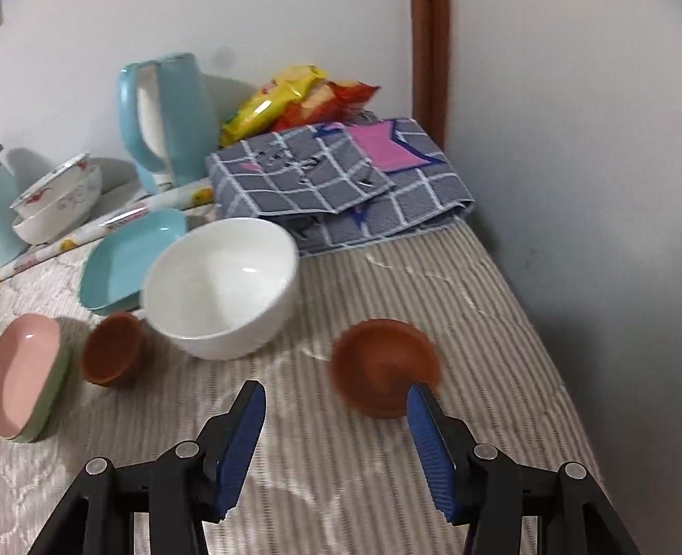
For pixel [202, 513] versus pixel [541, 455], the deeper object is pixel [541, 455].
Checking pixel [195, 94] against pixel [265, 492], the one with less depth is pixel [265, 492].
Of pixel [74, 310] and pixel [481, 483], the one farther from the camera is pixel [74, 310].
